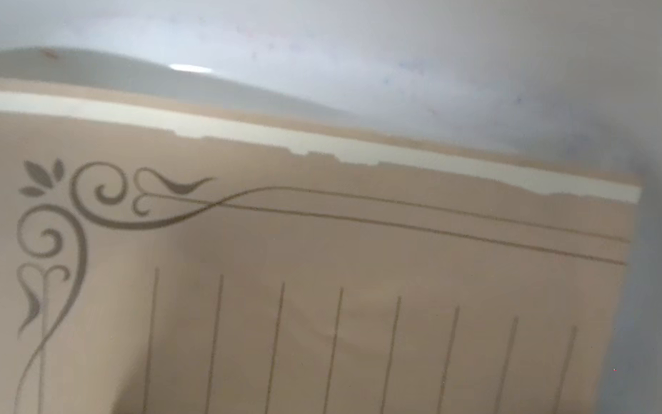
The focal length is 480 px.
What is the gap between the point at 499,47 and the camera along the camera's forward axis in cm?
9.8

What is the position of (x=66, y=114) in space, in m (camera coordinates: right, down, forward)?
(-0.049, -0.017, 0.093)

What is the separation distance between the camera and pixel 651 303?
108mm

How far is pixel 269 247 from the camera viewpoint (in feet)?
0.325

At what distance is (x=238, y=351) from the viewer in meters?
0.102

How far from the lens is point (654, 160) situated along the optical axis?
0.341 feet

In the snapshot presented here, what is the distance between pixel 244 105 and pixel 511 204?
0.059m

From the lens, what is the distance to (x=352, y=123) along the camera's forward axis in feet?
0.318

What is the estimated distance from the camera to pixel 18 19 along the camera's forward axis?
0.298 feet

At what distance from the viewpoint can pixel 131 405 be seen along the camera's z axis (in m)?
0.102

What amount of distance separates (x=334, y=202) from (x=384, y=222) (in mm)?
11

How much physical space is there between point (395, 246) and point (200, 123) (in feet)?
0.149

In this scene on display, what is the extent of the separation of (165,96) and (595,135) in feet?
0.298

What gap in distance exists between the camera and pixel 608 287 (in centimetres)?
10.5

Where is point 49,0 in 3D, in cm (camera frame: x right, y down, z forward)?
(-5.2, -3.6, 9.1)

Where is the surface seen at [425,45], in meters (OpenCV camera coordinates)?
(0.020, -0.031, 0.097)

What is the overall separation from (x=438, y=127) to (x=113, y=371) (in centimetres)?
8.1
